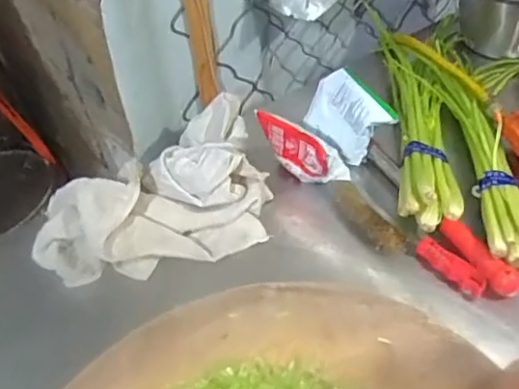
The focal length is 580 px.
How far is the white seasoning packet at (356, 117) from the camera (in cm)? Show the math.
Edges: (315, 89), (372, 138)
Actual size: about 10.3 cm
Size in pixels = sqrt((372 - 315)^2 + (138 - 89)^2) = 75 px
Distance = focal length * actual size / size in pixels = 580 * 10.3 / 75 = 79.7 cm
